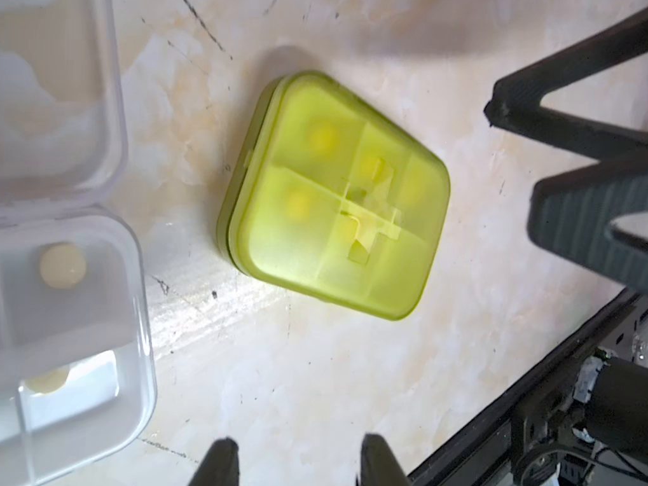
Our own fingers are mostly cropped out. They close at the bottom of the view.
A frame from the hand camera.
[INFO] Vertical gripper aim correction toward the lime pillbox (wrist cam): up
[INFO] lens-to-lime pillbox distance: 151 millimetres
